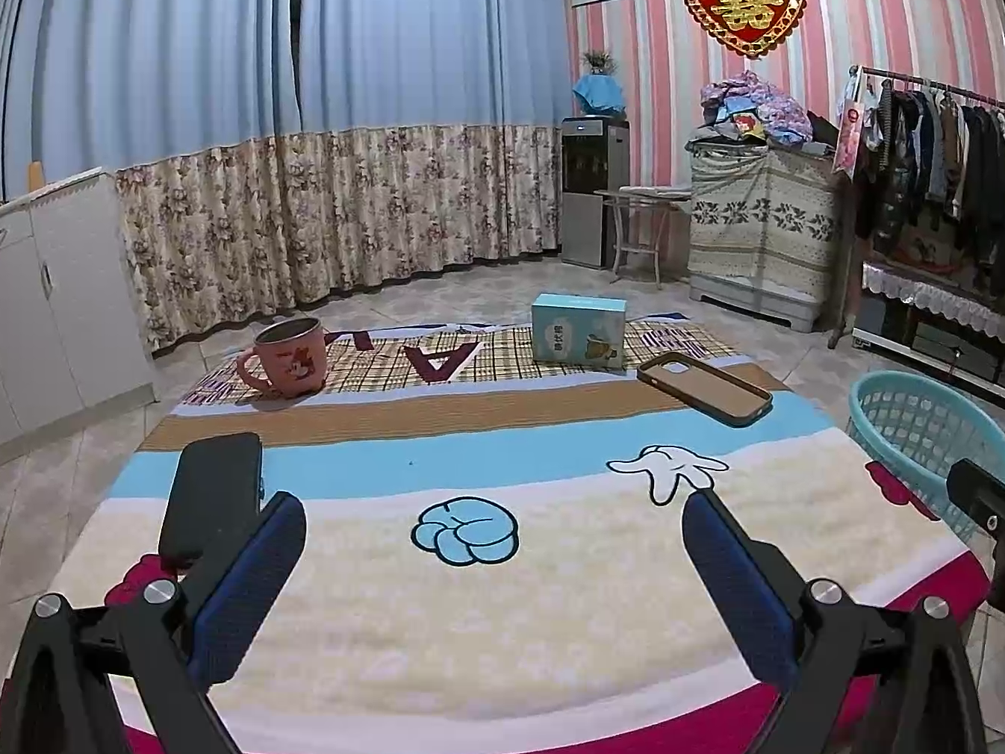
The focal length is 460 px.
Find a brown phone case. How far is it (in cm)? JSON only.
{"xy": [708, 388], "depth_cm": 45.6}
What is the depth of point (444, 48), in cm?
231.2
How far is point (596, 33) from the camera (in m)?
2.607
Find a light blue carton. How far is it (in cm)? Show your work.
Pixel: (580, 331)
Endpoints: (532, 327), (623, 334)
Span in pixels = sqrt((623 - 532)**2 + (334 - 327)**2) = 91 px
Actual span ~ 10.5 cm
Distance = focal length * actual span / span in pixels = 460 * 10.5 / 91 = 53.1 cm
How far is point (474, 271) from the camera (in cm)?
297.7
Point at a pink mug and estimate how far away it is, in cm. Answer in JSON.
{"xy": [290, 351], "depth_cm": 45.1}
